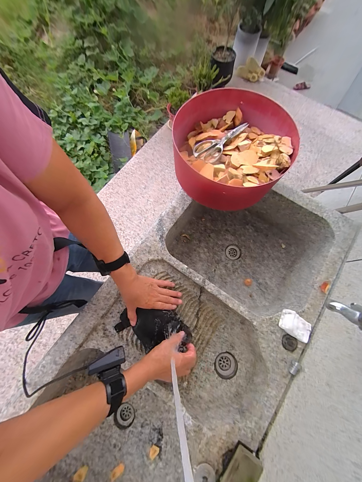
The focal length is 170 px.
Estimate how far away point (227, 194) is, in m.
0.463
